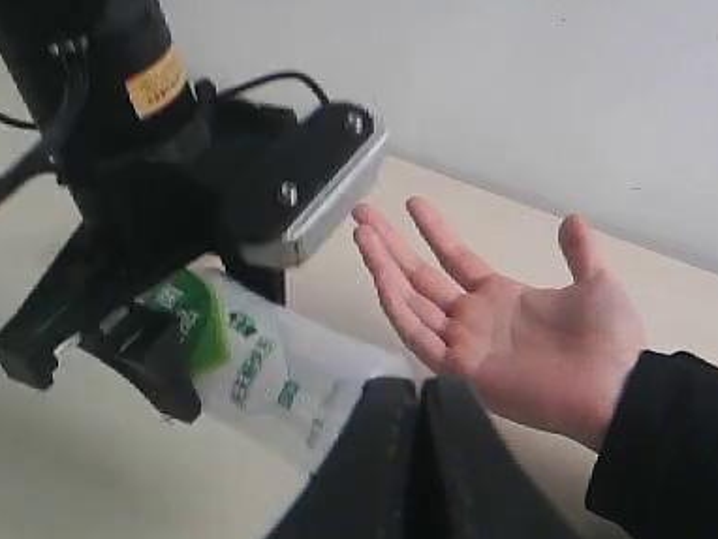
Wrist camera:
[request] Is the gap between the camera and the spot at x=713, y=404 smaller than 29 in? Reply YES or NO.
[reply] YES
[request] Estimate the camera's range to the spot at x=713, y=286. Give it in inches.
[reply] 28.1 in
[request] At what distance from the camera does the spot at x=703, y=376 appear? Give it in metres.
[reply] 0.416 m
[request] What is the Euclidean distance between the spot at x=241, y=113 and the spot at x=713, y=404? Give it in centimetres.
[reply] 23.6 cm
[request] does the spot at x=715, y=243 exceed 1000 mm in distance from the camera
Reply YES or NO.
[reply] NO
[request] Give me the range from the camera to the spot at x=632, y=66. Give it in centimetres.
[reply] 68.4 cm
